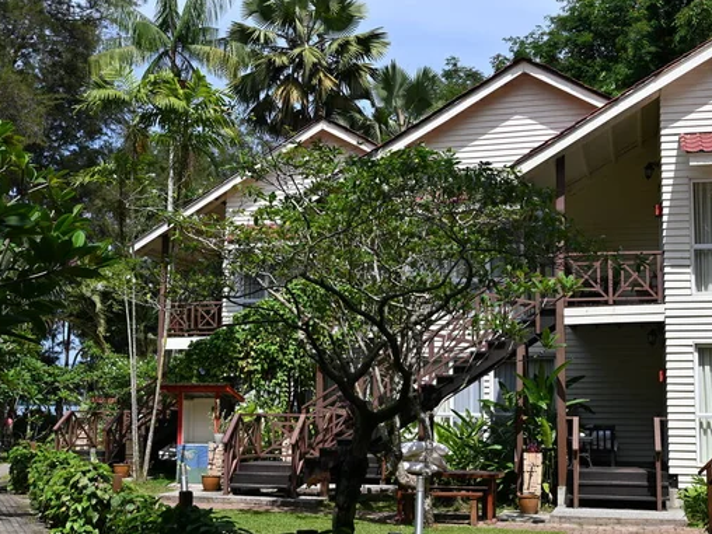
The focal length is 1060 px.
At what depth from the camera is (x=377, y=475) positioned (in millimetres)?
20600

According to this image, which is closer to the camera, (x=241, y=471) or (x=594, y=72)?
(x=241, y=471)

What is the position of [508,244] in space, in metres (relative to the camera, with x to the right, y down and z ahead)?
(1.51, -0.22, 10.53)

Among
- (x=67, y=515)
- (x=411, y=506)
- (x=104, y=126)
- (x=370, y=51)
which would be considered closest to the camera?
(x=67, y=515)

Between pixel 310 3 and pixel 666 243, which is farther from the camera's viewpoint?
pixel 310 3

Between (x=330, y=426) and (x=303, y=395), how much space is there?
12.7 feet

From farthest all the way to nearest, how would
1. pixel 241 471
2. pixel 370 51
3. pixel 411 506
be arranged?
1. pixel 370 51
2. pixel 241 471
3. pixel 411 506

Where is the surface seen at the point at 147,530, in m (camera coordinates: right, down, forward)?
(-2.00, 2.54, 10.28)

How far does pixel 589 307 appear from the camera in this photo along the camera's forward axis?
18.6 m

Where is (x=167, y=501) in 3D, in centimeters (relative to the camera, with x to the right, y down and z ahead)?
(-325, 404, 1839)

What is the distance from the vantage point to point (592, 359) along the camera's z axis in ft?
71.8

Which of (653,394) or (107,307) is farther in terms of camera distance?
(107,307)

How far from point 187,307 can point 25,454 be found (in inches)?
220

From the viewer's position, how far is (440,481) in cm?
1842

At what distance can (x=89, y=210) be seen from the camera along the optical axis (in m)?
38.2

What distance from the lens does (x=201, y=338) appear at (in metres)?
24.4

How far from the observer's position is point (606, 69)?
122 feet

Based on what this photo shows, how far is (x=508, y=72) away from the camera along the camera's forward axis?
72.5 feet

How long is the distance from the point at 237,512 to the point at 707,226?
9295 millimetres

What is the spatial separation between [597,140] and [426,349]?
5171 millimetres

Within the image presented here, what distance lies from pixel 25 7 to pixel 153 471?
59.4 ft

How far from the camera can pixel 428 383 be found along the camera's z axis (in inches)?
728

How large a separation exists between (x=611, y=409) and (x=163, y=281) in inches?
406
